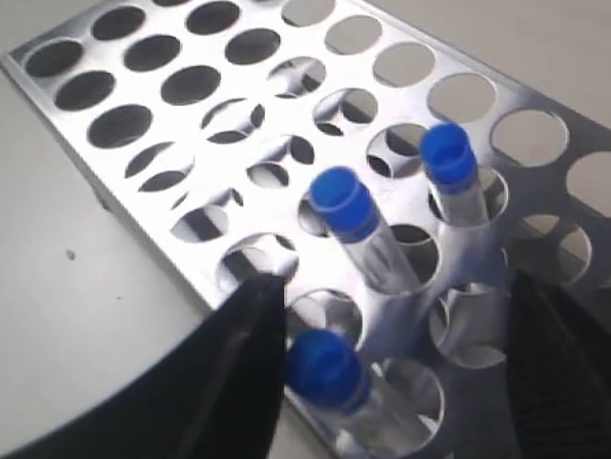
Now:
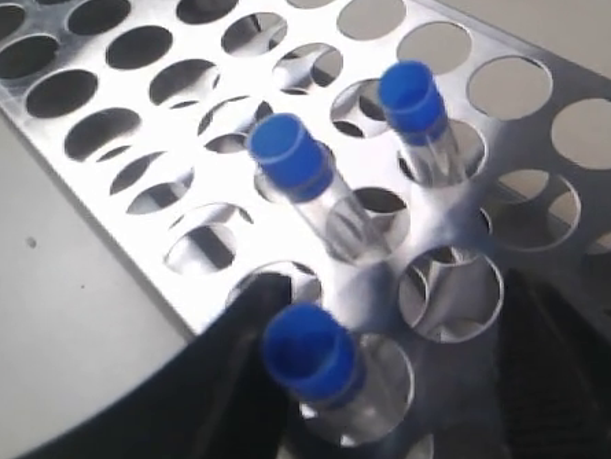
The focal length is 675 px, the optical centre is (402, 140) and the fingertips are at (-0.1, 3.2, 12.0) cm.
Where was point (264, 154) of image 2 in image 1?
[322, 204]
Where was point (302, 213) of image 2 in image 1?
[348, 250]
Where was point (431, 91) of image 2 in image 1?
[467, 150]
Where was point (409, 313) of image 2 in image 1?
[437, 340]
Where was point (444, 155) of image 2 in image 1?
[472, 202]
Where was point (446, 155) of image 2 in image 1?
[474, 202]
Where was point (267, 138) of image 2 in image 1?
[325, 189]
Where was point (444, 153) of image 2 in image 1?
[472, 200]
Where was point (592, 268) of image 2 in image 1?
[601, 304]
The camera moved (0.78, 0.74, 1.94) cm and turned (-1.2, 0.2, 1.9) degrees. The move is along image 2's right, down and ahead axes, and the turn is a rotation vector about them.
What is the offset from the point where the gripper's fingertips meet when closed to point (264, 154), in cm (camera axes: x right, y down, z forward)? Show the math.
Same point in image 1: (322, 204)
Lens distortion: small
Without the rotation = (322, 204) rotated by (1.2, -0.2, -1.9) degrees = (322, 192)
Shift in x = 322 - 264 = 58 px
Pixels from centre = 322 - 402 = -80 px
Depth = (focal length * move right - pixels from centre * move ahead) / shift = (675 * 0.78 - (-80) * 1.94) / 58 = (526.5 - (-155.2)) / 58 = 681.7 / 58 = 11.8 cm
Right of the camera = (x - centre x) * depth / focal length = (264 - 402) * 11.8 / 675 = -2.4 cm
Down from the camera = (y - centre y) * depth / focal length = (154 - 140) * 11.8 / 675 = 0.2 cm
From the fingertips = (right, down, depth) - fingertips = (-2.4, 0.2, 11.8) - (-0.1, 3.2, 12.0) = (-2.3, -3.0, -0.2) cm
Between the fingers? no
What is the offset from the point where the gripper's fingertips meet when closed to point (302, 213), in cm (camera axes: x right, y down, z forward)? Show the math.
Same point in image 1: (348, 250)
Lens distortion: small
Without the rotation = (348, 250) rotated by (1.2, -0.2, -1.9) degrees = (349, 237)
Shift in x = 349 - 302 = 47 px
Pixels from centre = 349 - 402 = -53 px
Depth = (focal length * move right - pixels from centre * move ahead) / shift = (675 * 0.78 - (-53) * 1.94) / 47 = (526.5 - (-102.82)) / 47 = 629.32 / 47 = 13.4 cm
Right of the camera = (x - centre x) * depth / focal length = (302 - 402) * 13.4 / 675 = -2.0 cm
Down from the camera = (y - centre y) * depth / focal length = (213 - 140) * 13.4 / 675 = 1.4 cm
From the fingertips = (right, down, depth) - fingertips = (-2.0, 1.4, 13.4) - (-0.1, 3.2, 12.0) = (-1.9, -1.8, 1.4) cm
Between the fingers? no
